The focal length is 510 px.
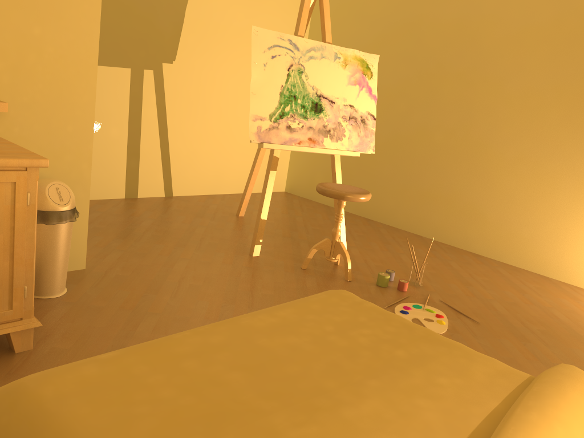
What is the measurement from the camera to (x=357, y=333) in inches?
56.7

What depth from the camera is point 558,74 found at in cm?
380

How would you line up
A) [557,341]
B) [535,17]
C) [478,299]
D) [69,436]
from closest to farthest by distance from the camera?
[69,436] → [557,341] → [478,299] → [535,17]

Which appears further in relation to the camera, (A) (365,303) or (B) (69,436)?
(A) (365,303)

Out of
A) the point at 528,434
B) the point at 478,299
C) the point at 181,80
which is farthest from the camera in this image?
the point at 181,80

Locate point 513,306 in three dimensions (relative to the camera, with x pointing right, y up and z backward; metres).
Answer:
(1.38, -0.55, -3.16)

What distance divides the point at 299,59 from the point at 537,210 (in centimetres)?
221

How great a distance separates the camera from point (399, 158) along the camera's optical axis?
4.76 metres

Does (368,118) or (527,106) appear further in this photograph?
(527,106)

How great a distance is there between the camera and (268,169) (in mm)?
3356

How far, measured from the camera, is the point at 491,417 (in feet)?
3.69

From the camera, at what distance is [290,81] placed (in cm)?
331

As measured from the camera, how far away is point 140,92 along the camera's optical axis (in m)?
4.18

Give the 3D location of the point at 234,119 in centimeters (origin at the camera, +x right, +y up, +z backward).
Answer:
(-57, 98, -497)

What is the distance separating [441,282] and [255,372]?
2509 mm

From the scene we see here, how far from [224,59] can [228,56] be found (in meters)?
0.06

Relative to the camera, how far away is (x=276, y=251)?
3524 millimetres

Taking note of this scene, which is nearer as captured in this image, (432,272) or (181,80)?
(432,272)

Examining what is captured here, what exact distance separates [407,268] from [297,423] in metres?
2.72

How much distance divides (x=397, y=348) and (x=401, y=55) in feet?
12.6

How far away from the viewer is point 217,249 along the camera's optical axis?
11.0 ft

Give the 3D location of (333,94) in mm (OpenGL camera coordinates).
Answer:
(291, 861, -3511)

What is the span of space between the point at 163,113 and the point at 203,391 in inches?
145
